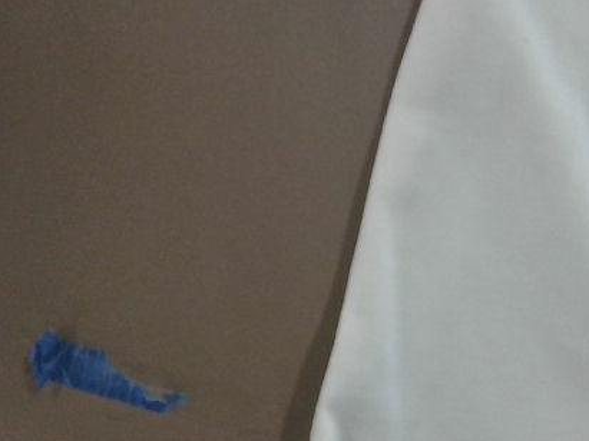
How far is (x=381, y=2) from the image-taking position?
163 mm

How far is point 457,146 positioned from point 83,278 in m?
0.096

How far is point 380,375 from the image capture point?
0.163 metres

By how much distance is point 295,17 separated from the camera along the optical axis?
163mm

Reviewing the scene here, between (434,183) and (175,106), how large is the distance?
6.6cm

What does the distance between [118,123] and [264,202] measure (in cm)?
4.0

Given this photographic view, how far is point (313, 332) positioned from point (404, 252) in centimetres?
3.0

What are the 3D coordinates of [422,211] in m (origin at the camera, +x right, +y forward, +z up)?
(0.031, 0.164, 0.002)

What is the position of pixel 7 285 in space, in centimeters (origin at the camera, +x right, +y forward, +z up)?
(-6.9, 15.9, -1.6)

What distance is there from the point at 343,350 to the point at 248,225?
0.125 ft

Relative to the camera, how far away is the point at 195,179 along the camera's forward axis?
16.2 centimetres

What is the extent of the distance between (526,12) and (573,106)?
2.6 centimetres

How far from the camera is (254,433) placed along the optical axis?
162mm

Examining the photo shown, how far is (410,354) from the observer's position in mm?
164

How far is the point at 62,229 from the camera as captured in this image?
160 mm

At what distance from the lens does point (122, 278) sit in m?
0.161

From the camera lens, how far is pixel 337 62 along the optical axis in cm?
16.3

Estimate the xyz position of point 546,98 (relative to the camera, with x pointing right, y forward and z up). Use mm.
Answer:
(62, 165, 30)
